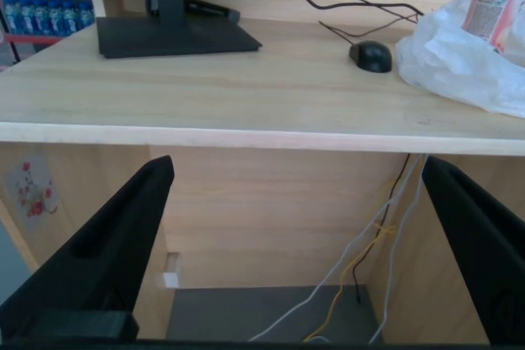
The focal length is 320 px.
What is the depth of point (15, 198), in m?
0.426
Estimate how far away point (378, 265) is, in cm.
113.2
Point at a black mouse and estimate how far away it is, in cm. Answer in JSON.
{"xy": [370, 56], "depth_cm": 46.2}
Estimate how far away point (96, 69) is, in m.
0.376
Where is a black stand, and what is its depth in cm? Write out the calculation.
Pixel: (174, 35)
Edge pixels: (97, 29), (238, 22)
Apparent size = sqrt((238 - 97)**2 + (29 - 22)**2) = 141 px
True size ~ 22.4 cm
Depth = focal length * true size / apparent size = 320 * 22.4 / 141 = 50.8 cm
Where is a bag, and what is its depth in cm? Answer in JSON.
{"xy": [494, 64], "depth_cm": 31.6}
